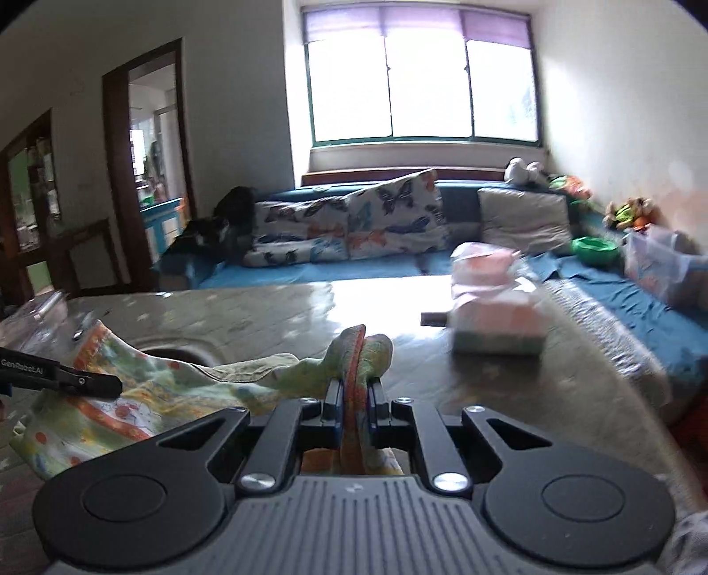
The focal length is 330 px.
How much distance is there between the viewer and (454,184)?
1899mm

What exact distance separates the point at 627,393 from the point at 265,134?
224.9 cm

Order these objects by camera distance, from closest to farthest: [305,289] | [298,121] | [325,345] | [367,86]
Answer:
[325,345] < [305,289] < [298,121] < [367,86]

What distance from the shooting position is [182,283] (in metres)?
1.442

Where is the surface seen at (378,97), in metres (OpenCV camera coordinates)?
(0.204, -1.776, 2.394)

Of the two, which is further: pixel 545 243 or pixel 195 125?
pixel 195 125

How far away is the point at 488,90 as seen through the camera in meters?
2.240

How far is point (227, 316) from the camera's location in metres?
0.520

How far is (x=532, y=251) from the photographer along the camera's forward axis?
165.2cm

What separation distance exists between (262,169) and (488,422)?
2256 millimetres

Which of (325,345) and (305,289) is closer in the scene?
(325,345)

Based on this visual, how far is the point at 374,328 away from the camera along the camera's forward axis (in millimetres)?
451

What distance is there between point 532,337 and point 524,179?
1.960 metres

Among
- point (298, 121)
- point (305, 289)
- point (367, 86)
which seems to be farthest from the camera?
point (367, 86)

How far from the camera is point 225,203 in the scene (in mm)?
1888

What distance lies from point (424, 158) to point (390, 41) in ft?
3.736

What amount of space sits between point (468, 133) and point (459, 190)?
1.022 m

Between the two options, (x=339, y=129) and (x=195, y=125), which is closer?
(x=195, y=125)

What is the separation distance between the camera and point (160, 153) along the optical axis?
3461mm

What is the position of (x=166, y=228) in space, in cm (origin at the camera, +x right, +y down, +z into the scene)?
(-209.3, -86.7, 317.2)

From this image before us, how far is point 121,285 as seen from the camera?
2420 millimetres

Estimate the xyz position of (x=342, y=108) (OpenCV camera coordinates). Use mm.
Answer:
(-102, -1700, 2462)

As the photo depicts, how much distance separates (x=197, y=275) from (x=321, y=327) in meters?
1.305
